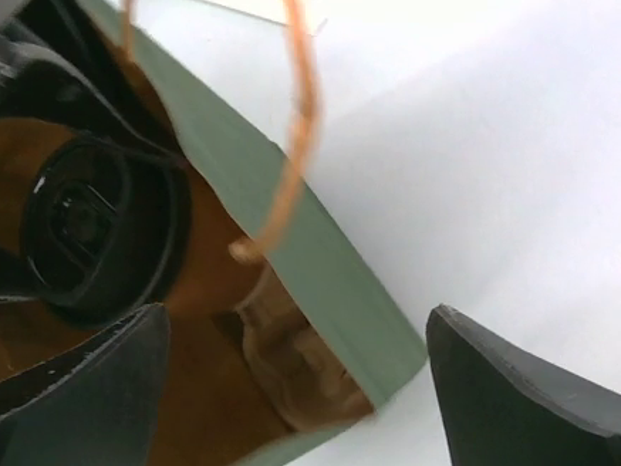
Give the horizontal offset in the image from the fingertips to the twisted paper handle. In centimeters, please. For the twisted paper handle: 0.6 cm right.
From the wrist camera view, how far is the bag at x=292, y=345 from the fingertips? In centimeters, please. Estimated at 27.1 cm.
